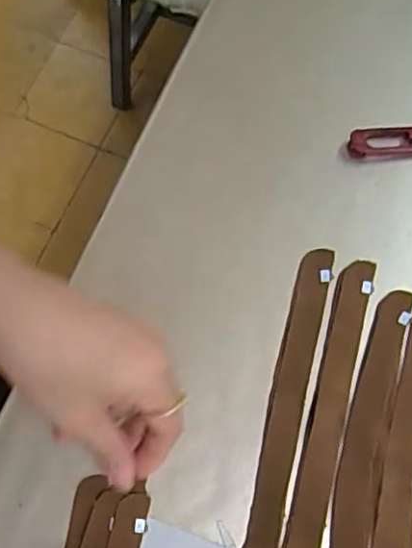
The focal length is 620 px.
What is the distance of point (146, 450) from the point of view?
315 millimetres

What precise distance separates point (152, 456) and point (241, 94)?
25.2 cm

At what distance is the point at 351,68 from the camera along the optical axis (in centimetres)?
45.6

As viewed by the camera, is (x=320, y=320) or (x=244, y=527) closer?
(x=244, y=527)

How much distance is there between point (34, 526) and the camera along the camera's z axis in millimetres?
322

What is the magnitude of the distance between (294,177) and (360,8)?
0.14m

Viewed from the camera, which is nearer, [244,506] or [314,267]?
[244,506]

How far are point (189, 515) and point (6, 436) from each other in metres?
0.12

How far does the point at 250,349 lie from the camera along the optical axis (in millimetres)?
368

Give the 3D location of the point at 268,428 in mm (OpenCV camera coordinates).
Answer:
(36, 88, 345)

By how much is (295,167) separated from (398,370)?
0.15m

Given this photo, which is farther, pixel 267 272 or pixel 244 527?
pixel 267 272

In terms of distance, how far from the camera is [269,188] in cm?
41.3

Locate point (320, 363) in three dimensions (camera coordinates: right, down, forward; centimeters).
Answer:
(6.8, 5.4, 36.5)

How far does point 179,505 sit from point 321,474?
0.08 m

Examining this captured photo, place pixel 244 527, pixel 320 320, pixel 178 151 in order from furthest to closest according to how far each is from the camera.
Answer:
1. pixel 178 151
2. pixel 320 320
3. pixel 244 527

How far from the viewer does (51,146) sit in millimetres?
1346

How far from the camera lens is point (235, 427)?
34.5cm

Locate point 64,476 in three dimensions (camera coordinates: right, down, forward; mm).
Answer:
(-80, 114, 334)

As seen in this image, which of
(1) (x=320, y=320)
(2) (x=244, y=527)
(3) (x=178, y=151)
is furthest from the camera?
(3) (x=178, y=151)

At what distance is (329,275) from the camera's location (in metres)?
0.39

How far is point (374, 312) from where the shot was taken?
1.242ft

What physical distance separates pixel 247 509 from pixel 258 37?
316 mm
